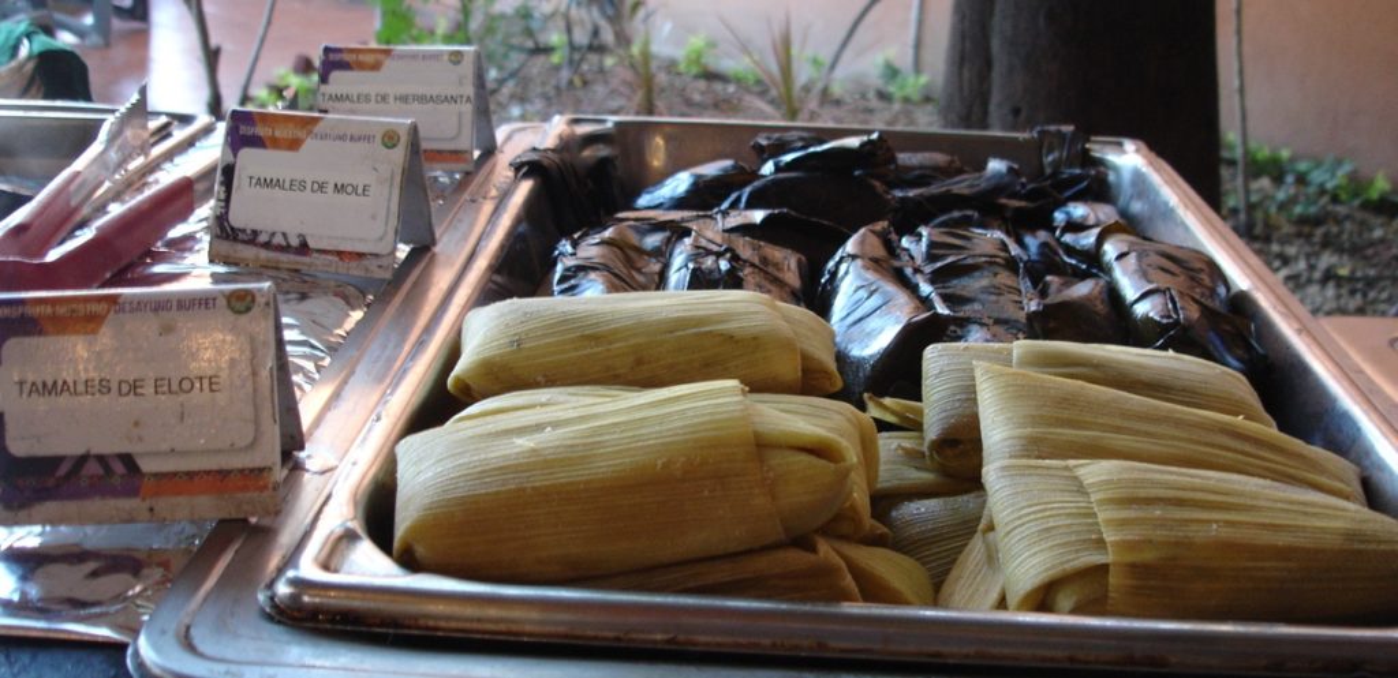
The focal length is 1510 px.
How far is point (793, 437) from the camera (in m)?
0.474
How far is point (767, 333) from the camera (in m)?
0.552
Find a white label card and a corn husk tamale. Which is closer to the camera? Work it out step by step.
White label card: at (318, 193), depth ~ 62.8 cm
Corn husk tamale: at (612, 486), depth ~ 46.7 cm
Depths: 46.7 < 62.8
Closer: corn husk tamale
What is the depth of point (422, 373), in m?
0.565
